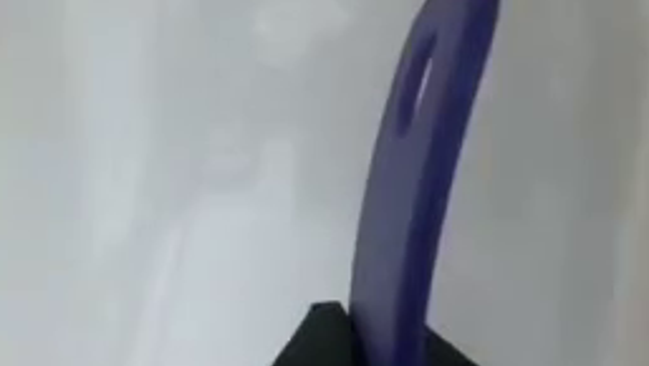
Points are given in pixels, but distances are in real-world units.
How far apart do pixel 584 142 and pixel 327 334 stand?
62 mm

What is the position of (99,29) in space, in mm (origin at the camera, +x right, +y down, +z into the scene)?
(-38, -26, 136)

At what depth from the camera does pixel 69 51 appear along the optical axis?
138 mm

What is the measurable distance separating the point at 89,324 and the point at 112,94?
4.4 cm

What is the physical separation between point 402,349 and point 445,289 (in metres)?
0.062

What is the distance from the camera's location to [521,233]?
0.139m

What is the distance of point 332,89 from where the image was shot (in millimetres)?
135

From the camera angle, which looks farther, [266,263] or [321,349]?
[266,263]

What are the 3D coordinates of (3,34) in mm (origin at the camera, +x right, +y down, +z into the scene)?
(-55, -26, 138)

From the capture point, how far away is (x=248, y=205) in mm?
142

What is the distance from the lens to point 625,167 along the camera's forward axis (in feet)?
0.438

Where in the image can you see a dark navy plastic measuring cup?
(415,190)

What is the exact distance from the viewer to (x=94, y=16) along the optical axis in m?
0.136

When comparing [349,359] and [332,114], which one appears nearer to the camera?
[349,359]

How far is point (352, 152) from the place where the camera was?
0.138 m

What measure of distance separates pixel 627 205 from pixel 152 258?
81 mm

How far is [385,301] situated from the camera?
8.9cm

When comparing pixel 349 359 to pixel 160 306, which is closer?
pixel 349 359
